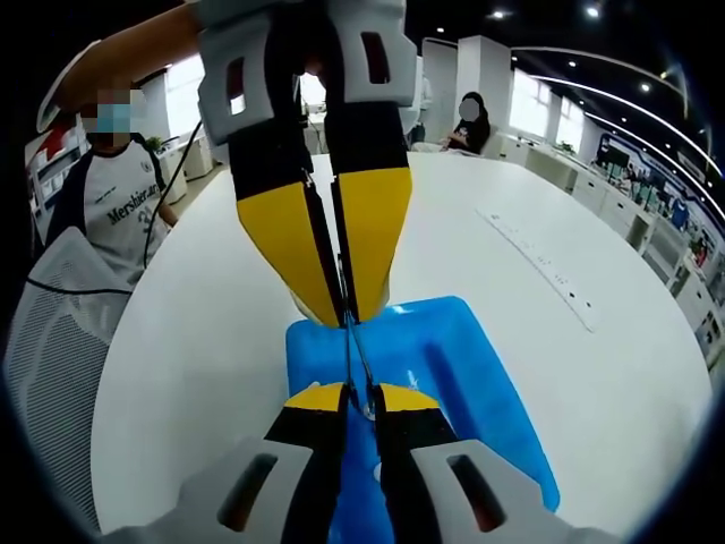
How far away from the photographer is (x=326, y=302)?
7.3 cm

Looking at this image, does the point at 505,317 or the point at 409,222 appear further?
the point at 409,222

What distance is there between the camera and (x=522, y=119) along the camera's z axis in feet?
10.932

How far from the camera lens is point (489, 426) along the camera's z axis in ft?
0.384

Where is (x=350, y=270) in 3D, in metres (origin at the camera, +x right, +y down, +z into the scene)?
(-0.004, -0.002, 0.070)

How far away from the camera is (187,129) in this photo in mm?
2852

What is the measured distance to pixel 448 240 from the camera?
31.3 cm

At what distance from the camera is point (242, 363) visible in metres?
0.172

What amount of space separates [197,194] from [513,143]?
429.5 cm

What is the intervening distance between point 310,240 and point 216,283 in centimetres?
23.7

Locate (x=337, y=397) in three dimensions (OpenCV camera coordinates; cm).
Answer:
(-1.1, 4.9, 8.9)

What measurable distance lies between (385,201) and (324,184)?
0.451 metres

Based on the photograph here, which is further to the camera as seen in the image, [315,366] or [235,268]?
[235,268]

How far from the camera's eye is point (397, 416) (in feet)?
0.250

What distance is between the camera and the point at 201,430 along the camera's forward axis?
0.400 feet

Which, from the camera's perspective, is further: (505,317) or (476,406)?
(505,317)

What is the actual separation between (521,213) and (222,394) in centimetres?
55.0
